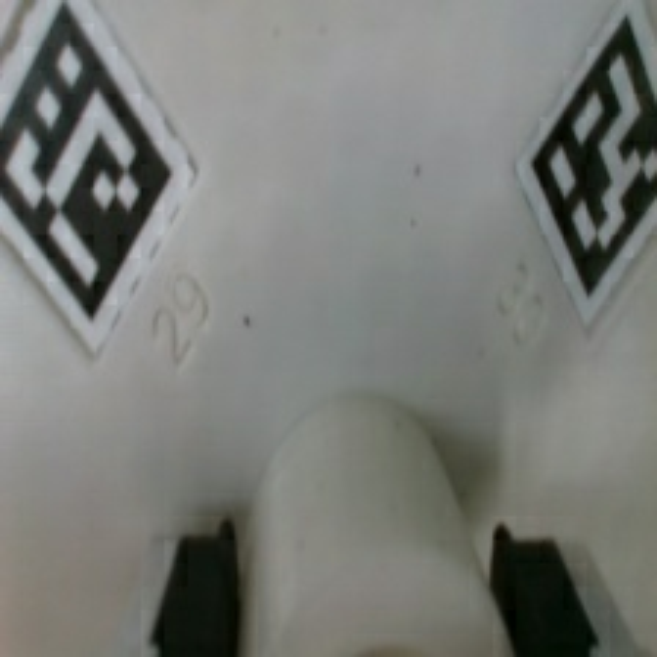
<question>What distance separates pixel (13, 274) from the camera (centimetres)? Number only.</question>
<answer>7.2</answer>
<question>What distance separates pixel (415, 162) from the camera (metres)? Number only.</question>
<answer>0.077</answer>
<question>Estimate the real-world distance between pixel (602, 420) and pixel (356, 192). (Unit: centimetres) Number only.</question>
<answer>5.7</answer>
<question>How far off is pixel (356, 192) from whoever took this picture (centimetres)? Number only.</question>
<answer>7.7</answer>
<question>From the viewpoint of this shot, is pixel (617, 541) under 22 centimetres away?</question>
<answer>Yep</answer>
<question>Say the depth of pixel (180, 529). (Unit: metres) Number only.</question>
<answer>0.083</answer>
